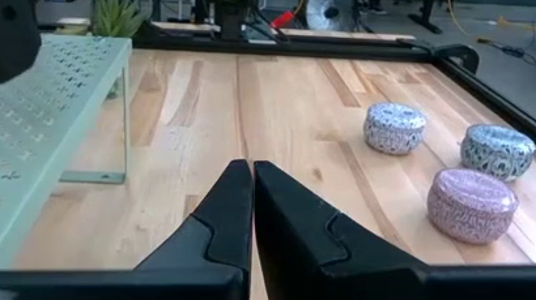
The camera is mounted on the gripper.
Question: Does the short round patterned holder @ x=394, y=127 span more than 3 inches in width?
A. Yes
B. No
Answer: B

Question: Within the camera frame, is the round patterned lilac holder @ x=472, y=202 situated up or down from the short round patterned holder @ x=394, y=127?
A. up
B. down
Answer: B

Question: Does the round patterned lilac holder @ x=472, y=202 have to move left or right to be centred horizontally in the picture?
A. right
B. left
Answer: B

